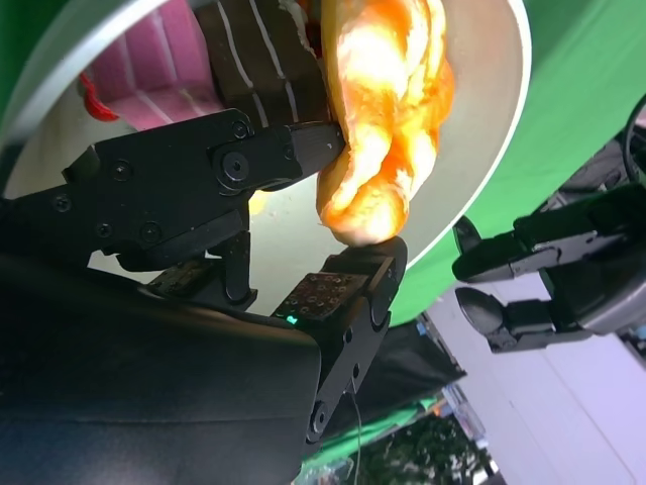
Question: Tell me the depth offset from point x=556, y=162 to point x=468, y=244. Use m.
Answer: -0.185

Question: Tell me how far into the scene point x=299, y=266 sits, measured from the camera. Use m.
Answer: 0.236

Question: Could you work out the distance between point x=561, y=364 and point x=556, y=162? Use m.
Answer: 2.063

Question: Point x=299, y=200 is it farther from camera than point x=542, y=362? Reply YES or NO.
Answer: NO

